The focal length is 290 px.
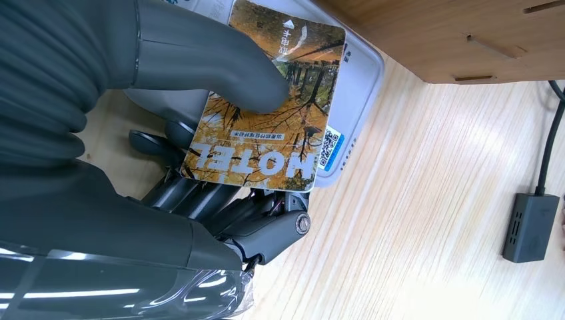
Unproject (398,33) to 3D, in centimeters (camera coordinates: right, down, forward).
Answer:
(7.4, -8.3, 18.0)

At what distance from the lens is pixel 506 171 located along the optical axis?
1.120 ft

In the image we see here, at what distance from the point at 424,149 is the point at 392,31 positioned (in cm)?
12.5

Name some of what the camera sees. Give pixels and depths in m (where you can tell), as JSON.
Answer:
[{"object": "hotel key card", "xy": [266, 124]}, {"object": "white card reader", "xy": [360, 86], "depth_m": 0.175}]

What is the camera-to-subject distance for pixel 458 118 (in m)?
0.281

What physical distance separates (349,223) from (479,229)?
20.4cm

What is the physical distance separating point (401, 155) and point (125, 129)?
21.3cm

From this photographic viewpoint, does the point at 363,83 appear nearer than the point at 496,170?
Yes

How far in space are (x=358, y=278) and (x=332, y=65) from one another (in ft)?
0.636

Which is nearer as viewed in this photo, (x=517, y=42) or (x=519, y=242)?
(x=517, y=42)

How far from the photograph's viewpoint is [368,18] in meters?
0.178

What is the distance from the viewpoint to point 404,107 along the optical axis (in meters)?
0.243

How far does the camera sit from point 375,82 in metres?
0.178

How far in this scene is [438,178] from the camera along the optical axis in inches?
11.09

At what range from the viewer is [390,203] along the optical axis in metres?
0.255

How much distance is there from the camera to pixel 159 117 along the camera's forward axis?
16.2 cm

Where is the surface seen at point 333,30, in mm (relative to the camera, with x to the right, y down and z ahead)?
(25, -64, 136)

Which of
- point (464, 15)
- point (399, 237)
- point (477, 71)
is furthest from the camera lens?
point (399, 237)
